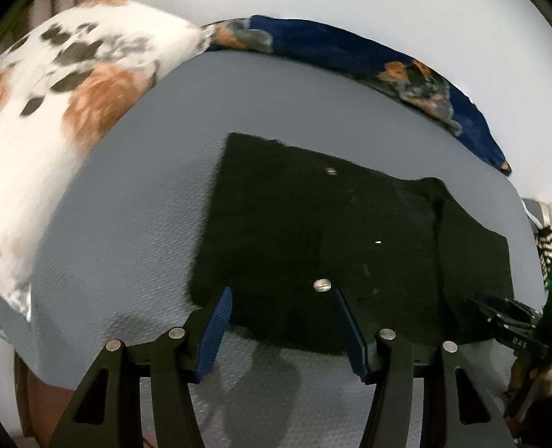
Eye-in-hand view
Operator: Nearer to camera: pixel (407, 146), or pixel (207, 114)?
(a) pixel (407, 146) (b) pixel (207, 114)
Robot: (b)
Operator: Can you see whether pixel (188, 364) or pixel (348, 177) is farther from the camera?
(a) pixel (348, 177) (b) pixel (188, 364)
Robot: (a)
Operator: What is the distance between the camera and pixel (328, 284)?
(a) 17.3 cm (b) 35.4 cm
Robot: (a)
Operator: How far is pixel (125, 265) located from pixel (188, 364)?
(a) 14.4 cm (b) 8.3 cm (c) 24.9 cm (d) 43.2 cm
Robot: (a)
